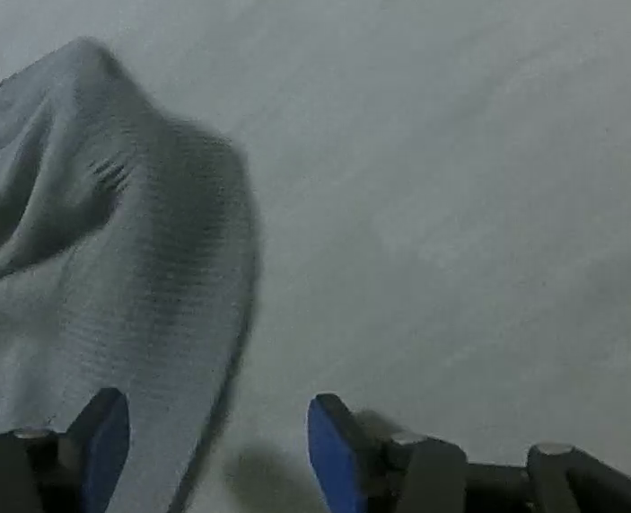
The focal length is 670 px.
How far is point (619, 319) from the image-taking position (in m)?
0.151

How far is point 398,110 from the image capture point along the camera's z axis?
212mm

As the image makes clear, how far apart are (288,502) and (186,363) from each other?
0.057 metres

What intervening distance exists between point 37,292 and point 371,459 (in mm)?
165

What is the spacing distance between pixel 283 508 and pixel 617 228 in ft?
0.370

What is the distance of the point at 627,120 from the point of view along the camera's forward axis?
0.559 ft

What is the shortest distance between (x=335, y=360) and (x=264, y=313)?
1.17 inches

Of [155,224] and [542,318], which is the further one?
[155,224]

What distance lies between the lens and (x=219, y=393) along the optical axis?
194 millimetres

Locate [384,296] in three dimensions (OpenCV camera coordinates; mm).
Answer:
(19, 11, 184)

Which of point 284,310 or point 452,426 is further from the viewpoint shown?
point 284,310

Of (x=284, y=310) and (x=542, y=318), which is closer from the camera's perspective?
(x=542, y=318)

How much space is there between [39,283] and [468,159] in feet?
0.495

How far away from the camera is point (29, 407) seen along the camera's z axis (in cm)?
21.5

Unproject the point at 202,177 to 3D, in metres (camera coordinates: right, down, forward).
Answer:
(-0.039, -0.028, 0.230)

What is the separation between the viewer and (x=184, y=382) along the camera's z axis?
0.199 m

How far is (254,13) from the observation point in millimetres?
273

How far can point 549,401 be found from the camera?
0.494 feet

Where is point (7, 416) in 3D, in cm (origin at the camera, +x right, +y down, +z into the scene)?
(-11.0, 5.9, 21.9)

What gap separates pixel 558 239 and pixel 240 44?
0.162 meters

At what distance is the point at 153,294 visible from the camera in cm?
20.9
